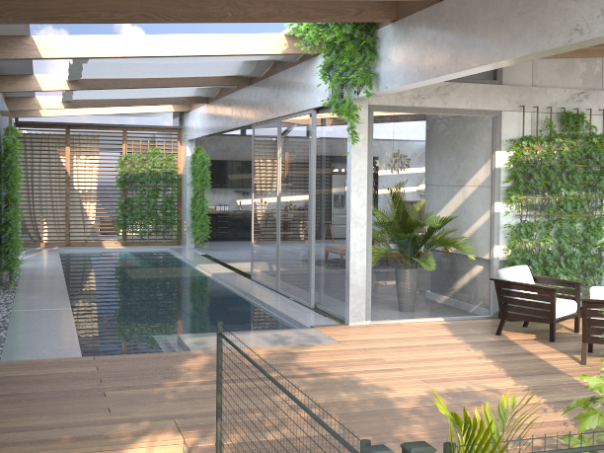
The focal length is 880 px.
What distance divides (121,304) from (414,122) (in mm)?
5105

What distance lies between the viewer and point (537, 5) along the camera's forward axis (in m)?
6.38

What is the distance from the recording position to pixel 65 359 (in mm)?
8504

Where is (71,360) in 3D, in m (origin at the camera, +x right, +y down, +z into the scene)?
(-2.17, 1.27, 8.46)

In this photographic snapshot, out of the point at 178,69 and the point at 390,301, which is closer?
the point at 390,301

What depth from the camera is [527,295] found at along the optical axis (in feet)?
31.5

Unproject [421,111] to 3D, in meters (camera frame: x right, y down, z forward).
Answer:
(1.47, -1.42, 10.65)

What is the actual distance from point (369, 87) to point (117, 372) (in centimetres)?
398

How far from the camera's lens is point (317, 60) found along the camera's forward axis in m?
11.7

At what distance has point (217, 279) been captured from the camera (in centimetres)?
1601

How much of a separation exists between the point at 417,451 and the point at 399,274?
809 centimetres

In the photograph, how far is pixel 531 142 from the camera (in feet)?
35.8

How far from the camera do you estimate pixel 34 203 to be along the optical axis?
900 inches

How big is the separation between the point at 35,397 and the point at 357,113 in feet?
16.1

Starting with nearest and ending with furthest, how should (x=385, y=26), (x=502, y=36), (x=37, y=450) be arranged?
(x=37, y=450), (x=502, y=36), (x=385, y=26)

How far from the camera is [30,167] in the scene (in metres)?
22.8

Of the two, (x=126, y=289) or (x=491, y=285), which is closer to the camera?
(x=491, y=285)

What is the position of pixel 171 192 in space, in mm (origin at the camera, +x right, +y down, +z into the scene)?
(-3717, -962, 25288)

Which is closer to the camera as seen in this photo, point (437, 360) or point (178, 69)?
point (437, 360)

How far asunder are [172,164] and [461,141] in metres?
13.4

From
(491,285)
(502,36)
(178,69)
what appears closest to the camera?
(502,36)

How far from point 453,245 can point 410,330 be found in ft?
4.52

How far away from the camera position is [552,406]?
6730mm
